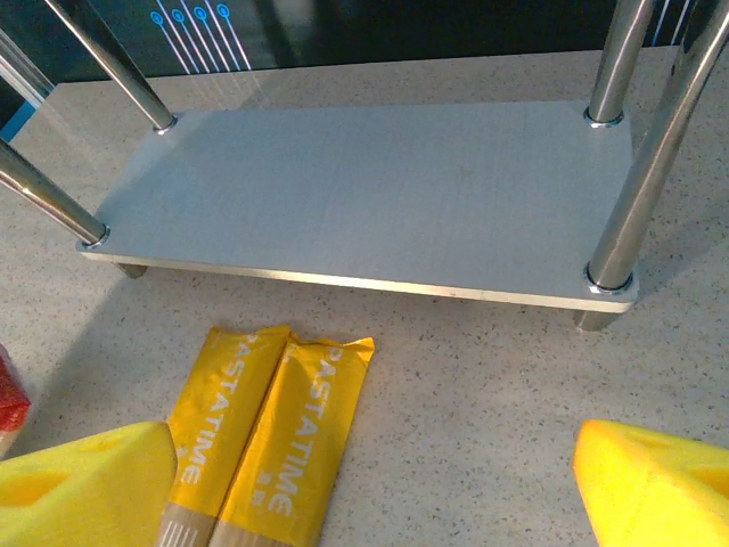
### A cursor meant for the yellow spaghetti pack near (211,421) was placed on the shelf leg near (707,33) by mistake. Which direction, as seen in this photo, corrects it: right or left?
left

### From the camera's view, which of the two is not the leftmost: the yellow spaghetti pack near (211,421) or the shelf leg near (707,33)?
the shelf leg

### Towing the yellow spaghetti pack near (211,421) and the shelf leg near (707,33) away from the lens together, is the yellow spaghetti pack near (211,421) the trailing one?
no

